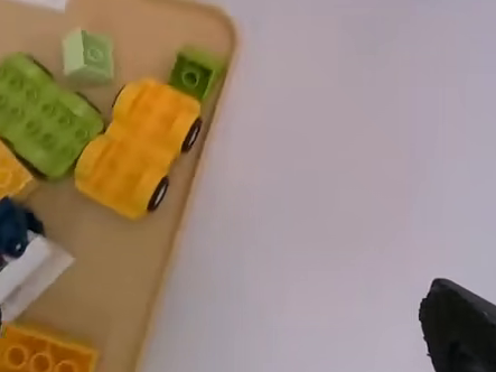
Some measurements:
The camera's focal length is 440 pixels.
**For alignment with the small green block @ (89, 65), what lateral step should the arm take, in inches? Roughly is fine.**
left: 3

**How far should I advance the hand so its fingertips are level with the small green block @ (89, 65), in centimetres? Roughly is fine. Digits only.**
24

